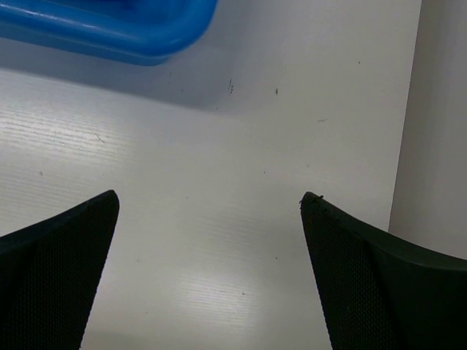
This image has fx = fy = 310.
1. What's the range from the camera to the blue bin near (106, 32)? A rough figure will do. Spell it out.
twenty-one centimetres
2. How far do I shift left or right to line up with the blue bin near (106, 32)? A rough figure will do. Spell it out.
left by seven centimetres
